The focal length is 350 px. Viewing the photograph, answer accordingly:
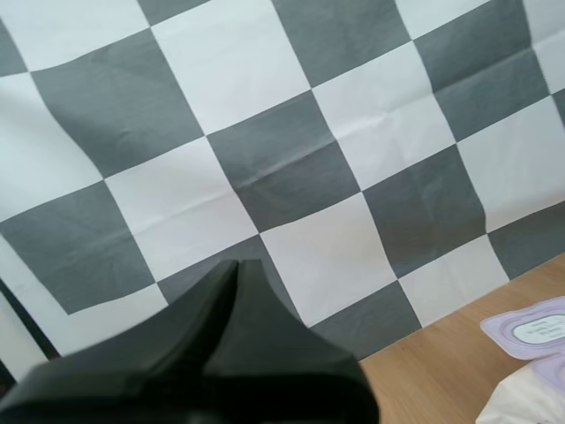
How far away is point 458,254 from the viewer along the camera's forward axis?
0.518m

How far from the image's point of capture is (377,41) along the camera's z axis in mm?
460

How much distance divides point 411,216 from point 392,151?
0.321 ft

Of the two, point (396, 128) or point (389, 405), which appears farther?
point (396, 128)

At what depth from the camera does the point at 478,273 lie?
52.0 centimetres

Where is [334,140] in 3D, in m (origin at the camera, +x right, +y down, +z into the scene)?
(0.062, -0.094, 0.466)

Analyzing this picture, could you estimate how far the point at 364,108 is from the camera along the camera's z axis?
46.7cm

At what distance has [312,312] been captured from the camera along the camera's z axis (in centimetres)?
49.9

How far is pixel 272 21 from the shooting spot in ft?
1.469

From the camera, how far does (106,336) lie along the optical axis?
474 mm

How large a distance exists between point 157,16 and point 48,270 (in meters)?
0.364

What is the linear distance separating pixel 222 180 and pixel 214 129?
68 mm

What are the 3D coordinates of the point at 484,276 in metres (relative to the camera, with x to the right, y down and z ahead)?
(0.299, 0.100, 0.520)

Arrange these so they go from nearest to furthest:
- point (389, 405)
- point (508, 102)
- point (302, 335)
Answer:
1. point (302, 335)
2. point (389, 405)
3. point (508, 102)

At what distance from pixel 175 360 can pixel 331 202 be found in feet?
1.392

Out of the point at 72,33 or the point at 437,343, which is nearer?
the point at 72,33

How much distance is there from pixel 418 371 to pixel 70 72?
1.907 feet

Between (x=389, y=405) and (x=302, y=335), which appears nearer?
(x=302, y=335)

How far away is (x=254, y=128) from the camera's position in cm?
45.4

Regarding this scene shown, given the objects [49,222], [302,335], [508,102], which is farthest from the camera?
[508,102]

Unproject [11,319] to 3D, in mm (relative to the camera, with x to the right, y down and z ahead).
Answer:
(-375, 148, 461)

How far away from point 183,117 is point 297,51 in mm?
175

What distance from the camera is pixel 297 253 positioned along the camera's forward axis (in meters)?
0.491
